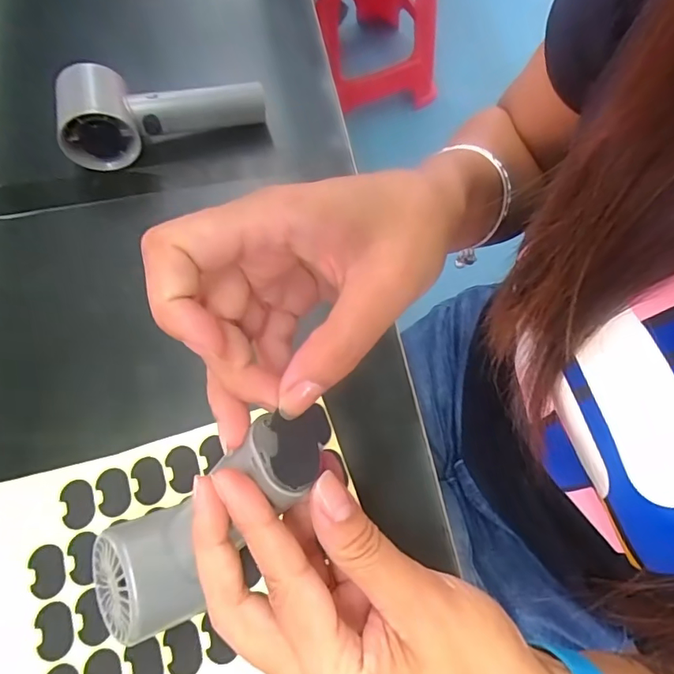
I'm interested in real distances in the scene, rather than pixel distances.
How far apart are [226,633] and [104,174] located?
0.357 m

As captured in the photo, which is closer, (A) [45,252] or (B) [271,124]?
(A) [45,252]

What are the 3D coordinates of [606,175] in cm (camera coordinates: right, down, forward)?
(10.2, -6.1, 18.7)

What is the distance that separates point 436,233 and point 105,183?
1.053ft

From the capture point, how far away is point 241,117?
1.319ft

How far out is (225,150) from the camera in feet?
1.330

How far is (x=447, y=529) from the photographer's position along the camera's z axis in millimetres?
312

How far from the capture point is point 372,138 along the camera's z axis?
149.5cm

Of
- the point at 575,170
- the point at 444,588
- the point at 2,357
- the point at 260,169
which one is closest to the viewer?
the point at 444,588

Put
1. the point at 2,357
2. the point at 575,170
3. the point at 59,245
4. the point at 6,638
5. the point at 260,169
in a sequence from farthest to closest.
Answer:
the point at 260,169 → the point at 59,245 → the point at 2,357 → the point at 6,638 → the point at 575,170

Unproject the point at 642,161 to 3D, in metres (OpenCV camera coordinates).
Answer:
(0.110, -0.063, 0.177)

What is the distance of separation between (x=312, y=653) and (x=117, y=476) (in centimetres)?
20.6

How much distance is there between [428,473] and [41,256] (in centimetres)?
31.7

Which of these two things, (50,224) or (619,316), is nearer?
(619,316)

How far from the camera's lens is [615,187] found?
187mm

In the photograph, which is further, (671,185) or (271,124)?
(271,124)

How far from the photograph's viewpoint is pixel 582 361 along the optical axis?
223mm

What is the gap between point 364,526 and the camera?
17.2 cm

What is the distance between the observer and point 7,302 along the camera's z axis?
13.57 inches

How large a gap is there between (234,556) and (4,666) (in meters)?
0.199

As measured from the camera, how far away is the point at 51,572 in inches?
11.39

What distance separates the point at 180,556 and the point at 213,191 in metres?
0.280

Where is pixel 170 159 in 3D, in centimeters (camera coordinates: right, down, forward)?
(-13.5, -14.4, 40.2)
